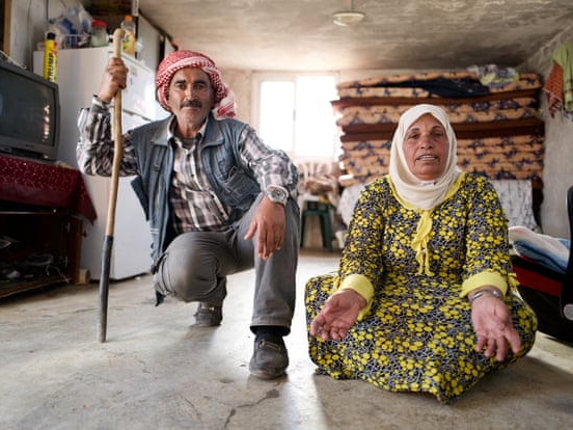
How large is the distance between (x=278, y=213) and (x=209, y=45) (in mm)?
5020

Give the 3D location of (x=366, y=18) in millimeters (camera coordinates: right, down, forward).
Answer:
(799, -1953, 4972)

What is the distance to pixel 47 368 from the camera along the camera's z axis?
1.66 meters

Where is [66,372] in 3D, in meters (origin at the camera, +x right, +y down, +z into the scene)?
(-0.70, 0.50, 1.61)

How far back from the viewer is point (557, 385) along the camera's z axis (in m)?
1.57

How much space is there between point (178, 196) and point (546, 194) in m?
4.91

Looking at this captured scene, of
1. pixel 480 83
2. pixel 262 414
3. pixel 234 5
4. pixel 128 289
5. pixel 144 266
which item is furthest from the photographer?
pixel 480 83

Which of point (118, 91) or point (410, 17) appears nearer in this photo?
point (118, 91)

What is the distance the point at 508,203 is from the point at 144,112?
13.4 feet

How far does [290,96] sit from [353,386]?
6230 millimetres

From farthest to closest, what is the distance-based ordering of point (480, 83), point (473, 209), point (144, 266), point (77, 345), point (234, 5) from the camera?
point (480, 83)
point (234, 5)
point (144, 266)
point (77, 345)
point (473, 209)

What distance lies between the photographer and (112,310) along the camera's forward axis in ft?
8.71

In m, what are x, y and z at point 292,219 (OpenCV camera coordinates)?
(0.02, 0.02, 1.78)

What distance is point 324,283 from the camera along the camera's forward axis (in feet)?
5.51

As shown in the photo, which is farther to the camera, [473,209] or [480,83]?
[480,83]

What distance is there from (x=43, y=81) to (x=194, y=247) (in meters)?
1.95

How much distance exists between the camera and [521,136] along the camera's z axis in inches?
223

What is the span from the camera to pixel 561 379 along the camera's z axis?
163cm

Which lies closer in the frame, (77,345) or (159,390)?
(159,390)

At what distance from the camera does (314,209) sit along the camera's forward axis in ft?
22.2

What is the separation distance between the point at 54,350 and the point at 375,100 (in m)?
4.87

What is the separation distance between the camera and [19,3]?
11.5ft

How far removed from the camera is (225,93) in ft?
6.95
